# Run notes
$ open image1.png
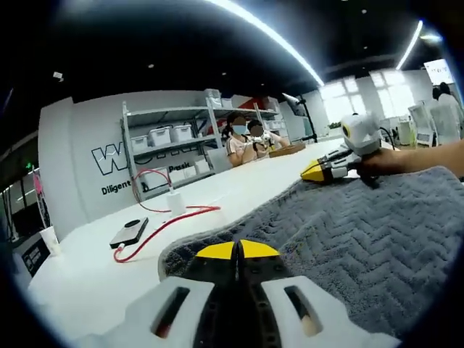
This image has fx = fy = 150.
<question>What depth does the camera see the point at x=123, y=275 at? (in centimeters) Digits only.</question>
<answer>10.8</answer>
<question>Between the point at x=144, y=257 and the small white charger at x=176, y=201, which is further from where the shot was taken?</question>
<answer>small white charger at x=176, y=201</answer>
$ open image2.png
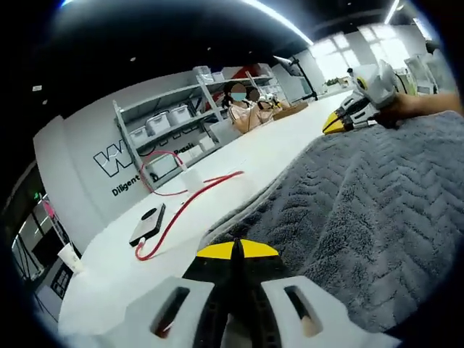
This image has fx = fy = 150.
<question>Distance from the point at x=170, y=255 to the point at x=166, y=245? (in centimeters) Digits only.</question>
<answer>2.8</answer>
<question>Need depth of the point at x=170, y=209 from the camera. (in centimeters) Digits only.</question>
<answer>28.7</answer>
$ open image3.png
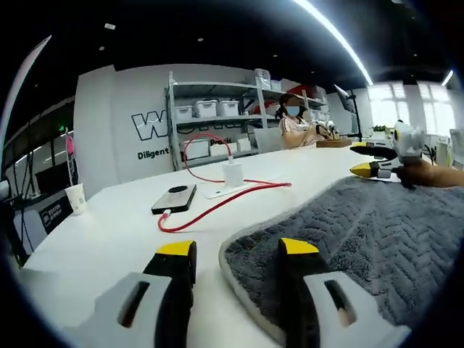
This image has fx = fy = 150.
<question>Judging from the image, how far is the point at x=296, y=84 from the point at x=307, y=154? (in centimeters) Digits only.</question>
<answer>434.1</answer>
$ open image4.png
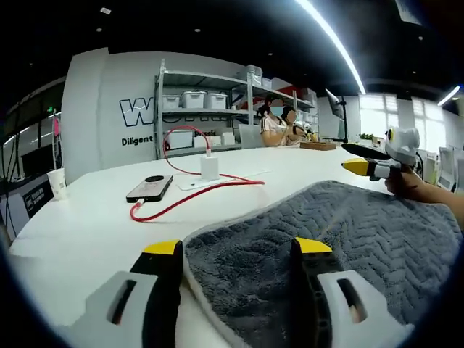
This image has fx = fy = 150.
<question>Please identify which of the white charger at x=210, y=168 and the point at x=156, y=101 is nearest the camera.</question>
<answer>white charger at x=210, y=168</answer>
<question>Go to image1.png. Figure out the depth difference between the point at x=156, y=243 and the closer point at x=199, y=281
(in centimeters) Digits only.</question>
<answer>11.1</answer>
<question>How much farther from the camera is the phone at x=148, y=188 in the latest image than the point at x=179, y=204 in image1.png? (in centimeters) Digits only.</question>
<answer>3.9</answer>
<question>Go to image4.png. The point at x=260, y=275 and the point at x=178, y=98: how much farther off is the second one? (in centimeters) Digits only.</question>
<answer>178.2</answer>
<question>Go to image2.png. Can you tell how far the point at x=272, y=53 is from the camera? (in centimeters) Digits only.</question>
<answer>242.5</answer>
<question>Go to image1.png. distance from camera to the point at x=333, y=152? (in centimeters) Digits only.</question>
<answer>23.7</answer>
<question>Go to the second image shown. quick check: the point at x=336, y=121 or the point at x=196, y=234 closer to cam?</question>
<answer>point at x=196, y=234</answer>
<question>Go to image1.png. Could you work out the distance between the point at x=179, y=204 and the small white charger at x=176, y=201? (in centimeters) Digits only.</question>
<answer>0.6</answer>
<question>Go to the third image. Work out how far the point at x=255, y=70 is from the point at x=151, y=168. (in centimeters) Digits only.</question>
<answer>260.7</answer>
